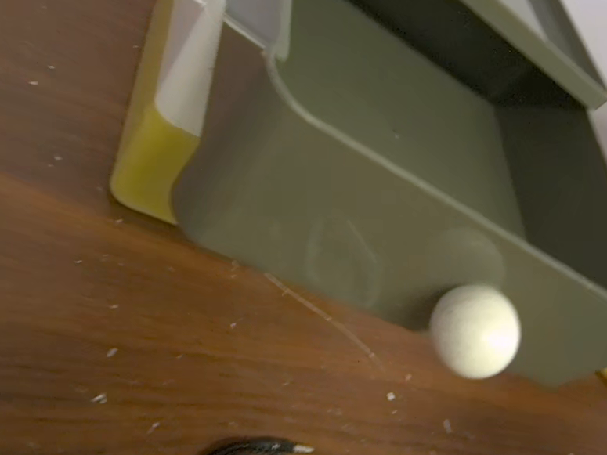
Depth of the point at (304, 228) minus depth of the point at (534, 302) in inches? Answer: -0.9 inches.
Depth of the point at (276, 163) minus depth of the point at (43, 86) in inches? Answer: -8.0 inches.
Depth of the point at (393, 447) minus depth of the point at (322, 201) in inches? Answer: 8.4 inches.
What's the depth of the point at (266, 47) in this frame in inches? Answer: 5.3 inches.
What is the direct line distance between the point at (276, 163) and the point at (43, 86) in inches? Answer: 10.4 inches.
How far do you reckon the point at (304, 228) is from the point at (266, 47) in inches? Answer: 1.9 inches.
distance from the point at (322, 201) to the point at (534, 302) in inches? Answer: 3.5 inches.
